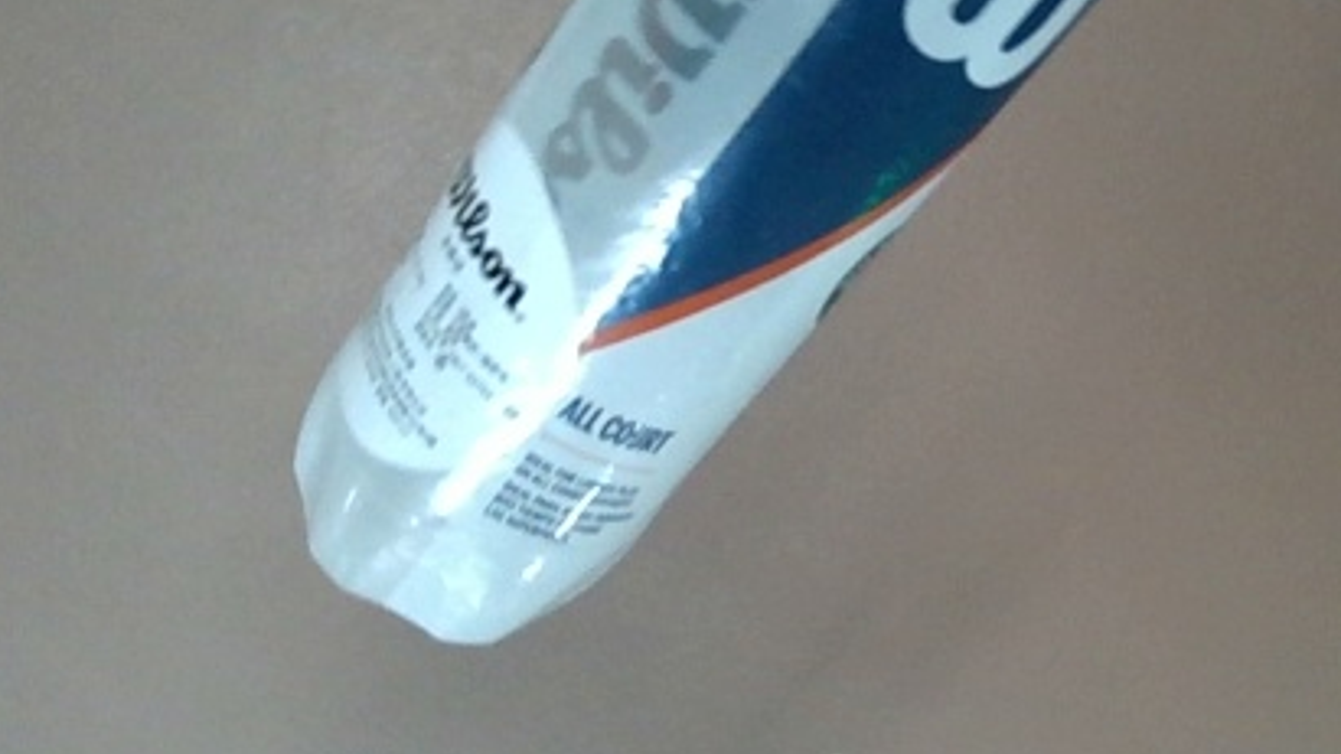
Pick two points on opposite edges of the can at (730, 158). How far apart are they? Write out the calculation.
Actual size ≈ 6.7 cm
Edge pixels: (563, 16), (856, 265)
Size in the image = √((856 - 563)² + (265 - 16)²) = 385 px
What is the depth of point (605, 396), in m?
0.230
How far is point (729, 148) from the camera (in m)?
0.206
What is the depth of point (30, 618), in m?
0.354
